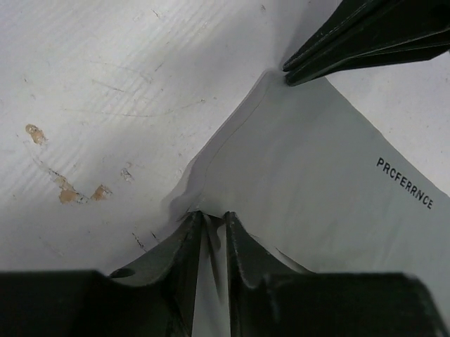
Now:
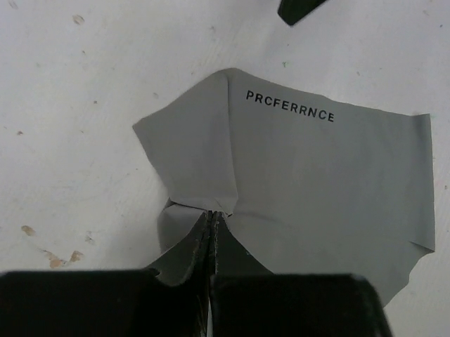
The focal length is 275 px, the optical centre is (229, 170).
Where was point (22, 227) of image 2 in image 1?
[28, 127]
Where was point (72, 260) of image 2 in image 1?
[94, 197]
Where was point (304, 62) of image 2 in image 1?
hidden
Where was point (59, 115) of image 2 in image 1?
out of view
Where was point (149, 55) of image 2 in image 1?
out of view
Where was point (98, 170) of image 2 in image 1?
[165, 81]
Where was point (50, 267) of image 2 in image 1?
[59, 199]
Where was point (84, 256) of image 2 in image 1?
[113, 196]
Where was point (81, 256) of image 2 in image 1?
[108, 195]
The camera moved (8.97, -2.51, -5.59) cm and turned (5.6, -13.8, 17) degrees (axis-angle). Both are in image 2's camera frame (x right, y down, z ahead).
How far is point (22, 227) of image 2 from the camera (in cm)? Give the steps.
In image 1: (28, 127)
Lens distortion: small
Without the rotation = (28, 127) rotated by (-5.6, 13.8, -17) degrees = (116, 201)
Disparity in x = 116 - 22 = 94 px
Pixels from centre = 116 - 229 = -113 px
Depth = (focal length * move right - pixels from centre * move ahead) / disparity = (275 * 8.97 - (-113) * (-5.59)) / 94 = (2466.75 - 631.67) / 94 = 1835.08 / 94 = 19.5 cm
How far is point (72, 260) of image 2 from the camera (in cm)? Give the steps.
In image 1: (94, 197)
Lens distortion: small
Without the rotation = (94, 197) rotated by (-5.6, 13.8, -17) degrees = (183, 248)
Disparity in x = 183 - 72 = 111 px
Pixels from centre = 183 - 229 = -46 px
Depth = (focal length * move right - pixels from centre * move ahead) / disparity = (275 * 8.97 - (-46) * (-5.59)) / 111 = (2466.75 - 257.14) / 111 = 2209.61 / 111 = 19.9 cm
